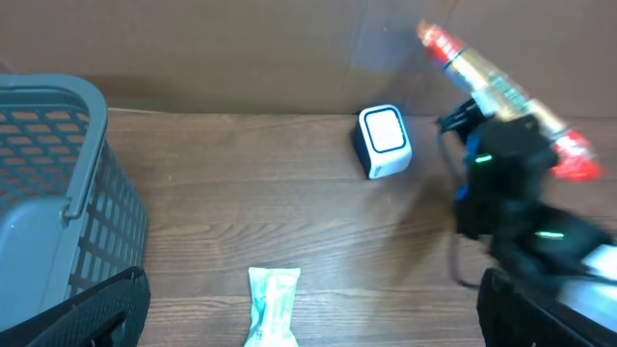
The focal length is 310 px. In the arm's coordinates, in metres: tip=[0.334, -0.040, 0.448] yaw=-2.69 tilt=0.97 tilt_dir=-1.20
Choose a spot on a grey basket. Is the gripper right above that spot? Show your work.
Grey basket: at (73, 220)
Where the gripper would land: (276, 334)
Offset right in the image ≈ -0.203 m
Offset up in the image ≈ 0.087 m
Image right, in the arm's axes = (cos(yaw), sin(yaw)) = (cos(-2.69), sin(-2.69)) = (-0.900, -0.436)
Image up, in the arm's axes = (-sin(yaw), cos(yaw)) = (0.436, -0.900)
Move = offset right * image right + offset up * image up = -0.203 * (-0.900, -0.436) + 0.087 * (0.436, -0.900) = (0.221, 0.010) m
Target = tip + move = (0.334, -0.040) + (0.221, 0.010) = (0.555, -0.030) m
Distance to move = sqrt(0.221^2 + 0.010^2) = 0.221 m
Lined up (within 0.02 m)? 0.221 >= 0.02, so no
